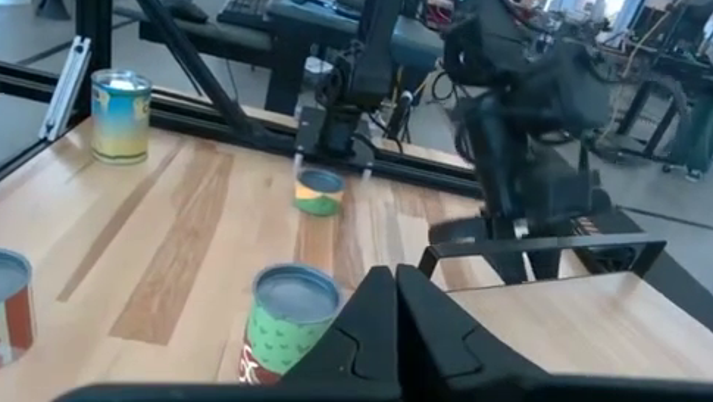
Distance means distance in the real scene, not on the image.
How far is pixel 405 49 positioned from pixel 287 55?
0.283m

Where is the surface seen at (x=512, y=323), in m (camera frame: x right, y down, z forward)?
(0.085, 0.067, 0.264)

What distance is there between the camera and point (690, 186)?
12.939 feet

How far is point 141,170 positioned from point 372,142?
38.3 centimetres

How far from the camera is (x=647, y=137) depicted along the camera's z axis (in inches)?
167.10

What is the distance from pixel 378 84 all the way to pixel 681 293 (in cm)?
248.6

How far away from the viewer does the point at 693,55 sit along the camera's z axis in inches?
159.68

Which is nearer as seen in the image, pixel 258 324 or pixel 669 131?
pixel 258 324

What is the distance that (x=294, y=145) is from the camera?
719 mm

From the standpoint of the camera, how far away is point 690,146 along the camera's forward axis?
4.142m

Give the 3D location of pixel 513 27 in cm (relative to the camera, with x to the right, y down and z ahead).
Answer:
(15.8, -17.5, 48.9)

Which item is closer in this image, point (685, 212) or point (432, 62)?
point (432, 62)

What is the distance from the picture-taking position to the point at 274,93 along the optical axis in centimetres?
114.1

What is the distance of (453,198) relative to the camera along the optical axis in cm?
75.0

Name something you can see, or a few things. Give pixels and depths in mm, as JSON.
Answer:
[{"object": "green-labelled can", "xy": [290, 318], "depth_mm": 312}]

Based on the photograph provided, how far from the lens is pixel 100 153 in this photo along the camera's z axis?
0.575 metres

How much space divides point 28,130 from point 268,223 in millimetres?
342

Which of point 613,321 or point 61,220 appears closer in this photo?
point 613,321
